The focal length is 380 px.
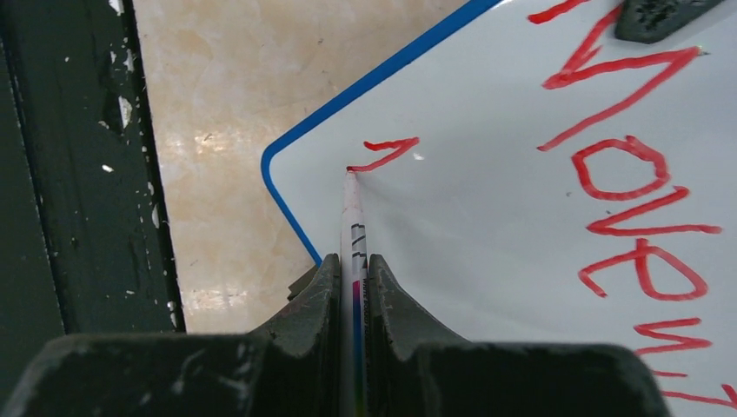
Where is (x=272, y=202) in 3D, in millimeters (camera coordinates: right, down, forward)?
(-64, -6, 248)

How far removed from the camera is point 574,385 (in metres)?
0.032

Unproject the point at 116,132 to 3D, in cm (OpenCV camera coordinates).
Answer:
(-15.3, -4.8, 22.4)

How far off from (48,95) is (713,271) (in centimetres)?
32.8

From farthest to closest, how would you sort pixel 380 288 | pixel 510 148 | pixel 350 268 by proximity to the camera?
pixel 510 148
pixel 350 268
pixel 380 288

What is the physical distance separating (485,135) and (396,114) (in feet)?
0.123

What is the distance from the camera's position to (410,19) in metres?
0.248

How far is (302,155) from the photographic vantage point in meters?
0.192

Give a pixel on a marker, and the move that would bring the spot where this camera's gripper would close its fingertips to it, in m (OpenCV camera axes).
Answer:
(354, 226), offset (-0.002, -0.015, -0.003)

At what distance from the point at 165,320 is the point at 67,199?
0.094 m

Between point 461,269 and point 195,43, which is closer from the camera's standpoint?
point 461,269

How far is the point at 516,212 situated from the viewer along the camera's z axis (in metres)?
0.156

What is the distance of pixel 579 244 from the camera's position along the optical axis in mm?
148

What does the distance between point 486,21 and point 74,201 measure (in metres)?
0.246

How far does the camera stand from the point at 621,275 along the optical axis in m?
0.144

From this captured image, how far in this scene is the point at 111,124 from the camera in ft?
0.732

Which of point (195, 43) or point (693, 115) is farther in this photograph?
point (195, 43)

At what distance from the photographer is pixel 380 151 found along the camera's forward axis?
172mm
